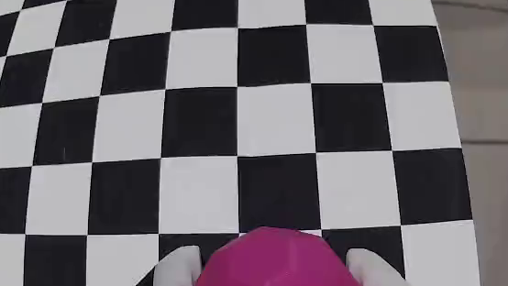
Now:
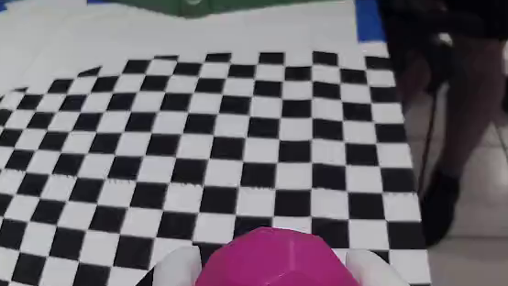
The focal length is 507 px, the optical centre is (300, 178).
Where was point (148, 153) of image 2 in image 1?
out of view
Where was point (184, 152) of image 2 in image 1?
out of view
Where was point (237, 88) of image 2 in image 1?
out of view
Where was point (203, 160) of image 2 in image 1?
out of view
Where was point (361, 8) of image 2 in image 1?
out of view
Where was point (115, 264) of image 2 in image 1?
out of view
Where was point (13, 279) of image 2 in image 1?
out of view
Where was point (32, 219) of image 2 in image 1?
out of view
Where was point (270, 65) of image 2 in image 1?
out of view
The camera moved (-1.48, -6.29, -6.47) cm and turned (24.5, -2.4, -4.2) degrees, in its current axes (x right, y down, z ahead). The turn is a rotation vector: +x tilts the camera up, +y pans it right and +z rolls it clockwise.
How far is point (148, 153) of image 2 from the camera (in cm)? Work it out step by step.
In image 1: out of view, so can't triangulate
Depth ≈ 29.4 cm
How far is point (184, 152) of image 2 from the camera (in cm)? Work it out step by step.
In image 1: out of view, so can't triangulate
Depth ≈ 29.6 cm
